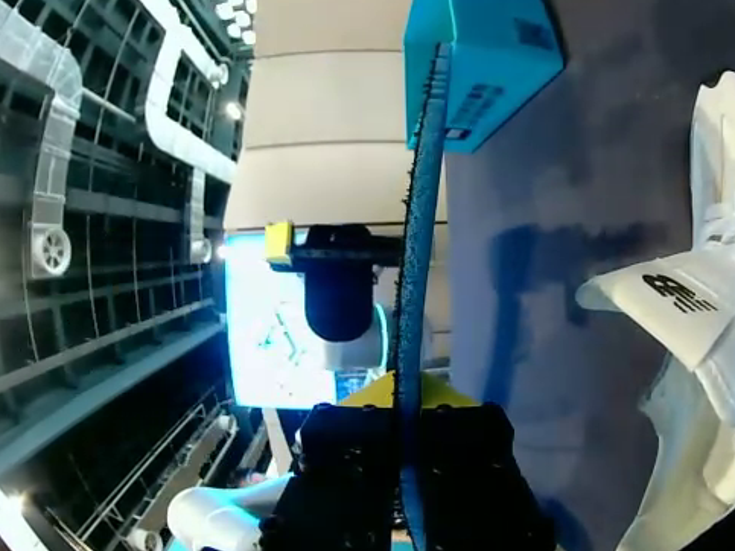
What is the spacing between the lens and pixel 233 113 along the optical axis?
17.717ft

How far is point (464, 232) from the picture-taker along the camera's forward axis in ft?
2.326

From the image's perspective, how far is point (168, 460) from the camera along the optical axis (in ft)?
14.218

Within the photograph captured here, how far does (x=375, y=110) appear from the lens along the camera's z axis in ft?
6.769

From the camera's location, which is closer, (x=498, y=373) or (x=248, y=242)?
(x=498, y=373)

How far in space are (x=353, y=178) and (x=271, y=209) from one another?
563 mm

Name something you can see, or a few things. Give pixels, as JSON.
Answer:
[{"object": "thin insole", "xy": [417, 218]}]

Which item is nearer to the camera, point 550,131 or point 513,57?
point 513,57

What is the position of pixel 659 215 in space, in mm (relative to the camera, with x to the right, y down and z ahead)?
(237, -46, 177)

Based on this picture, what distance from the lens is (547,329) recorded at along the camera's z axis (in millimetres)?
380

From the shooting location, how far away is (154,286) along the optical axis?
15.644 ft

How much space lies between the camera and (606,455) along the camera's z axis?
0.232 metres

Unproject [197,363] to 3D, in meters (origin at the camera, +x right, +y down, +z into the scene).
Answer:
(-3.494, 1.792, 5.701)

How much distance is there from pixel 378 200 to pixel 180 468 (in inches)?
228.37

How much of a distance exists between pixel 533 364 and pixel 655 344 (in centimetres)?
23.7

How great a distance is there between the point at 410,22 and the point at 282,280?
150.3 centimetres

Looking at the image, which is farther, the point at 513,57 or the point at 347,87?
the point at 347,87

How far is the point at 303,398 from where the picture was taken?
71.13 inches
